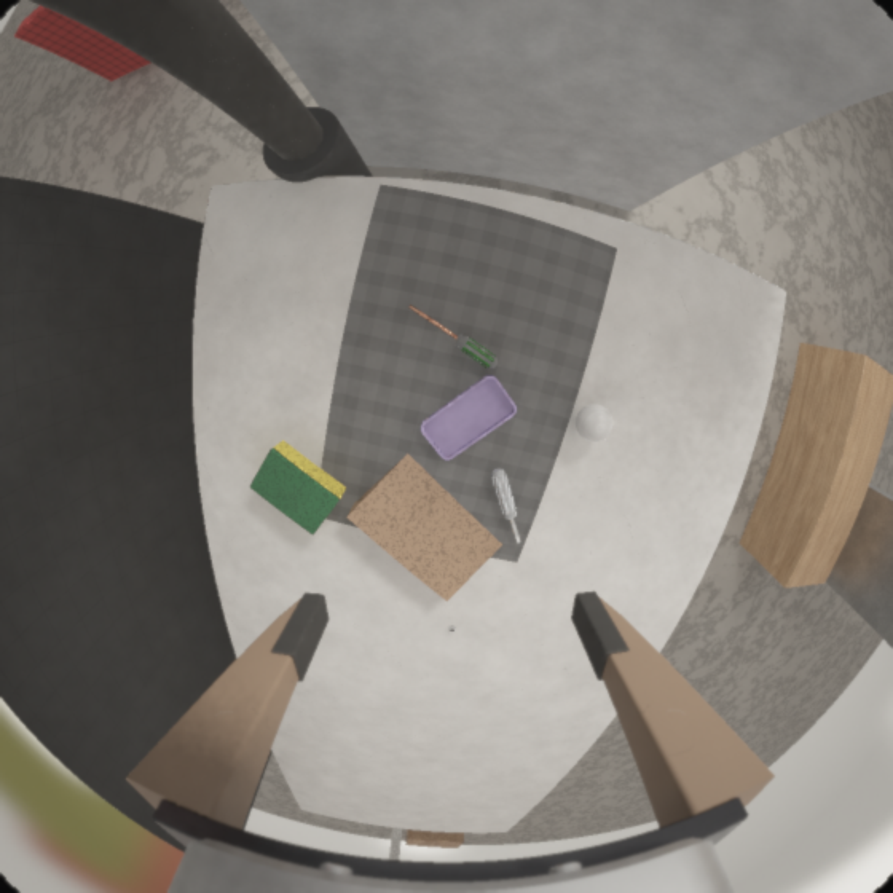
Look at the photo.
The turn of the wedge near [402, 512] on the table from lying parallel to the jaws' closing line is 47°.
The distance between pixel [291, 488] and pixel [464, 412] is 0.204 meters.
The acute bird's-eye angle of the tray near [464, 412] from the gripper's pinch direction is 36°.
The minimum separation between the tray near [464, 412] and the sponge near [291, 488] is 0.112 meters.
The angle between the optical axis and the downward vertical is 18°.
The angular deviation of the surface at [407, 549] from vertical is 70°.
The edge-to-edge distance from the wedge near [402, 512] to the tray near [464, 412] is 0.026 meters.
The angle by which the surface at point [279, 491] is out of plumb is 90°.
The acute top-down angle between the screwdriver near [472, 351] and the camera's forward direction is 59°.
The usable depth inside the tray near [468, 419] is 0.008 meters.
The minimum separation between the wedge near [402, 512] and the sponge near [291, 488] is 0.017 meters.
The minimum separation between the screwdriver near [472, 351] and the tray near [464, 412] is 0.007 meters.
